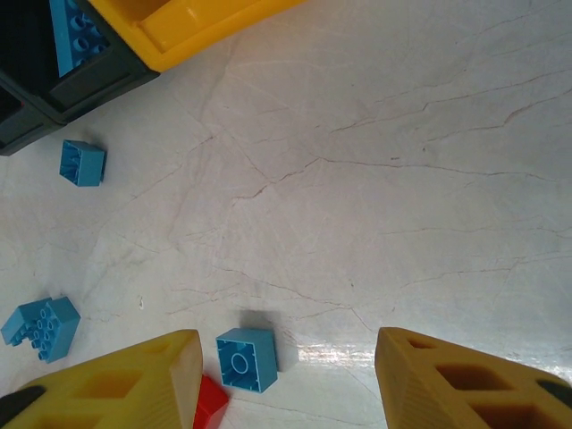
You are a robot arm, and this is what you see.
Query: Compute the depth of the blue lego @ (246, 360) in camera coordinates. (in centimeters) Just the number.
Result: 21.5
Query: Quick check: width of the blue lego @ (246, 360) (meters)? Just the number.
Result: 0.037
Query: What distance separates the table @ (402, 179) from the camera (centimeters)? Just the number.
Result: 17.6
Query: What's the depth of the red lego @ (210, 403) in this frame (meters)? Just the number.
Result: 0.241
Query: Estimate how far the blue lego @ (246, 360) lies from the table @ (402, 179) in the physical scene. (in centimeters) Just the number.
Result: 14.1
